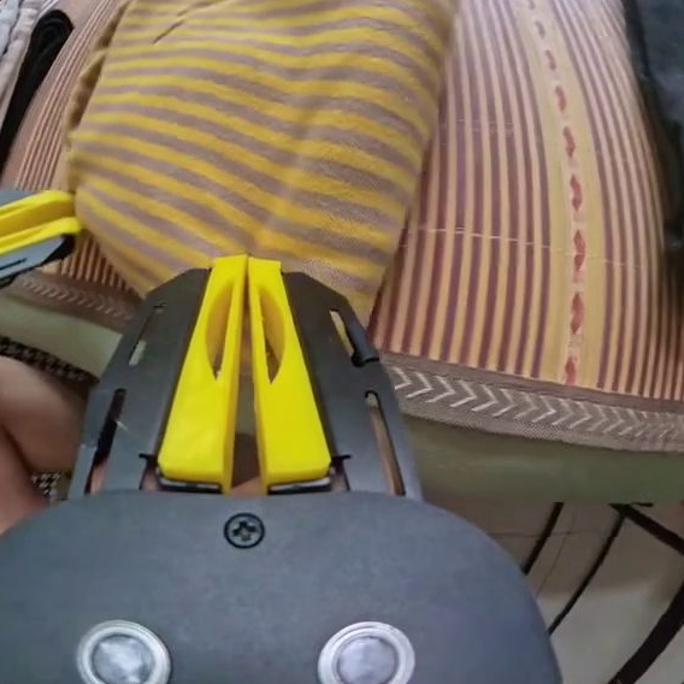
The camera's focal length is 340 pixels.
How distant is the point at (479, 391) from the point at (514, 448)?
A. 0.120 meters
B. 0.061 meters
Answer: B.
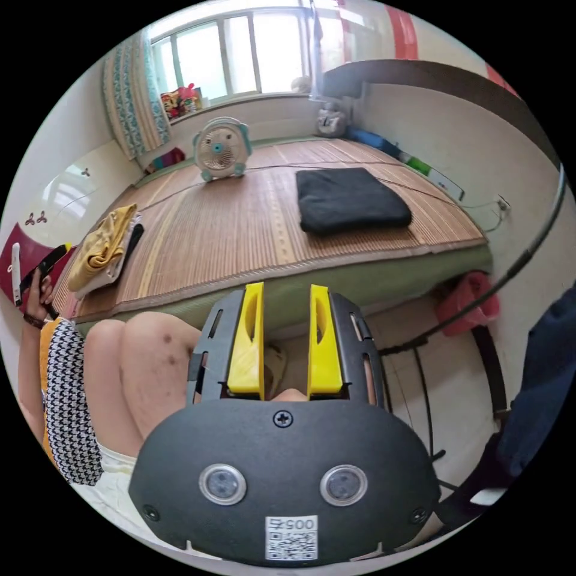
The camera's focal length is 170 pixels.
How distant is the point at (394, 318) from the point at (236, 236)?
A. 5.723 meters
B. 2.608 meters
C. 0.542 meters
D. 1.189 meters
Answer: D.
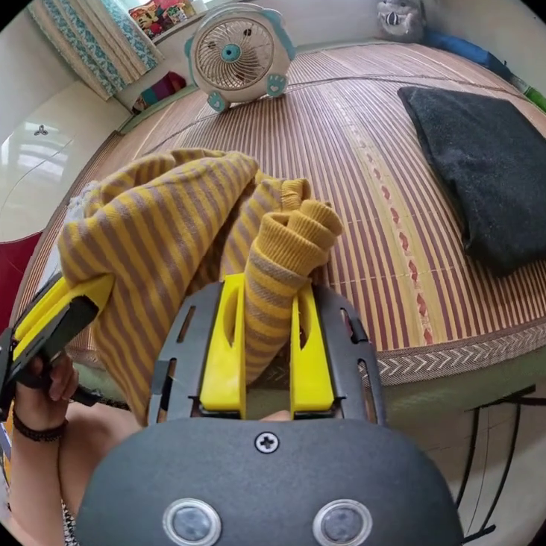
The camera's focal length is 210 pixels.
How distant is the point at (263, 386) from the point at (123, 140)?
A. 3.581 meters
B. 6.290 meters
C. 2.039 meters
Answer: C.
